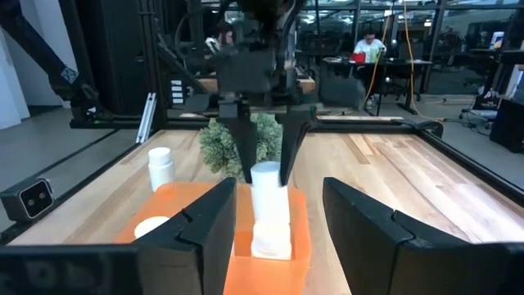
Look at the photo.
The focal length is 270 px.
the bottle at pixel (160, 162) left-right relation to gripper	left
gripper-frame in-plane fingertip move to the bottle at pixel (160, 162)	left by 173 millimetres, down by 120 millimetres
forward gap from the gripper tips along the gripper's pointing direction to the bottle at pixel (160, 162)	302 millimetres
